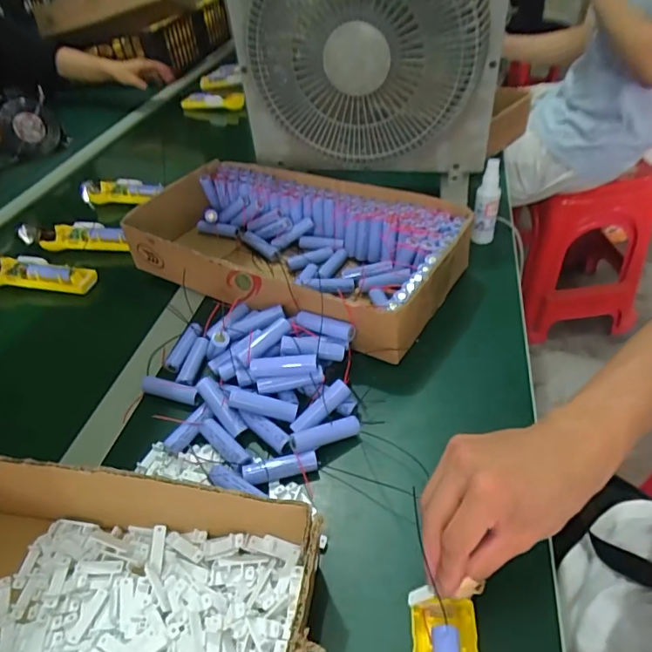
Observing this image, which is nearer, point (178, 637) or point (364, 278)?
point (178, 637)

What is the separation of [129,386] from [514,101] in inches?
32.30

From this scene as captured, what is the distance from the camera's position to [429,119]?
2.291 feet

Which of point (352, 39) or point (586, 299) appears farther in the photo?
point (586, 299)

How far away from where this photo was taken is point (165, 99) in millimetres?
1262

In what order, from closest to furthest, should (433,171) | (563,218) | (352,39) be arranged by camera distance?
(352,39), (433,171), (563,218)

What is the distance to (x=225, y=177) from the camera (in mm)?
754

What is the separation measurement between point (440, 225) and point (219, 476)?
0.386 m

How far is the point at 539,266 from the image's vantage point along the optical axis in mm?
1450

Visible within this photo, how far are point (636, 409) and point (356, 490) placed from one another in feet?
0.729

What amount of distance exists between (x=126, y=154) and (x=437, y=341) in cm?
134.7

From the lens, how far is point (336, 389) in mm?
476

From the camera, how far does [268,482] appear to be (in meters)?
0.436

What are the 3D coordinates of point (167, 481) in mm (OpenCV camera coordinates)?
(-113, 111, 358)

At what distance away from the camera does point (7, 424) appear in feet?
2.387

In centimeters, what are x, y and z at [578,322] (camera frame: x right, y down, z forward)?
(78.5, -1.2, 155.8)

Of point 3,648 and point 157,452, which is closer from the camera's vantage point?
point 3,648

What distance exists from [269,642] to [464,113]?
68.5cm

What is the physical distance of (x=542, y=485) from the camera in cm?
30.5

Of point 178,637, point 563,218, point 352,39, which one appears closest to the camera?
point 178,637

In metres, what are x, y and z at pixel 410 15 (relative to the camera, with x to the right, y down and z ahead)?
(0.104, -0.380, 0.611)

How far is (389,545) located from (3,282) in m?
0.638

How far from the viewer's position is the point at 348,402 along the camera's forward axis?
0.484 meters
